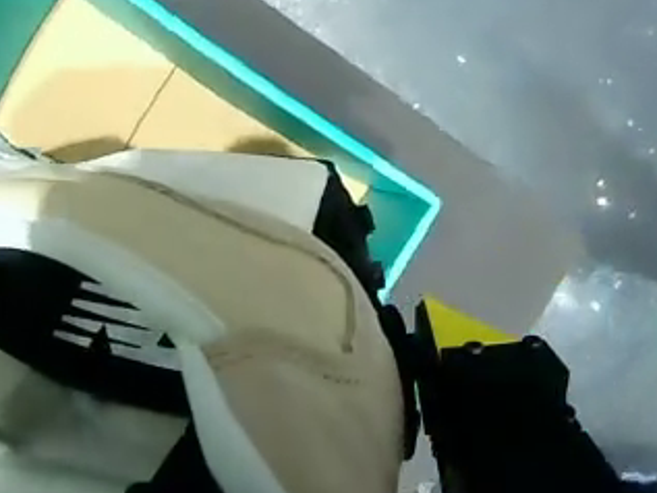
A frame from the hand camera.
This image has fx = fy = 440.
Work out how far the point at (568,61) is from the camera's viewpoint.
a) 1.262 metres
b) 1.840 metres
a
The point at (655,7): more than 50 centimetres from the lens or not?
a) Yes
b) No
a
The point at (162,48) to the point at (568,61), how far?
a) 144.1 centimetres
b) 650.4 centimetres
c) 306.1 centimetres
a
